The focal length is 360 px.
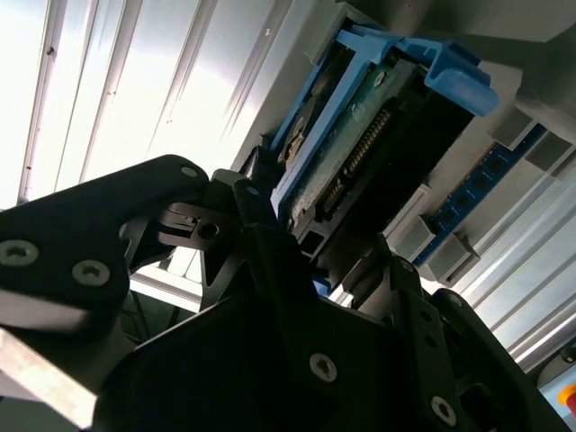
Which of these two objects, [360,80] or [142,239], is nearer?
[142,239]

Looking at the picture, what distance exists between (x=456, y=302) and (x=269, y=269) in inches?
2.68

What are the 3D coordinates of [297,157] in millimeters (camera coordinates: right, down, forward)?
(5, -24, 148)

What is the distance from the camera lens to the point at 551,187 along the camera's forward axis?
0.280 metres

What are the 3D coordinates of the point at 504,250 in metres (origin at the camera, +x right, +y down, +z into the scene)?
(0.191, 0.032, 0.311)

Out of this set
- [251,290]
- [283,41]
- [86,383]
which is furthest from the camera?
[283,41]

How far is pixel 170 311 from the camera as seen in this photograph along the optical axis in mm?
1444

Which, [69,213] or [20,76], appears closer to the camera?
[69,213]

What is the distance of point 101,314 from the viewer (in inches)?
2.37

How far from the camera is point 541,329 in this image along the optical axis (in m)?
0.362

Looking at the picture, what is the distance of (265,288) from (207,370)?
0.071ft

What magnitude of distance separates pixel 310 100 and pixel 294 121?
1.5 cm

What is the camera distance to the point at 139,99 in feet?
0.796

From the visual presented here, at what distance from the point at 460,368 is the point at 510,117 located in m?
0.208

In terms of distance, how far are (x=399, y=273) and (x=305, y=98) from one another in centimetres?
11.8

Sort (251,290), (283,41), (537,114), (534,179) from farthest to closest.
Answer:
(534,179)
(283,41)
(537,114)
(251,290)

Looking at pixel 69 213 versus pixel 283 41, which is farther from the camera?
pixel 283 41

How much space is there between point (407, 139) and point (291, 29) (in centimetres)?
16.4

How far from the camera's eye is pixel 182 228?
10.1 centimetres

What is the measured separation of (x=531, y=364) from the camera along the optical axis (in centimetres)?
38.9

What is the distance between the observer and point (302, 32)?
0.222 metres

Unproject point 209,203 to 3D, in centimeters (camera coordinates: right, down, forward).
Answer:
(-2.2, -0.3, 10.3)

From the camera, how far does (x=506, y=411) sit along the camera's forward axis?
0.083 meters
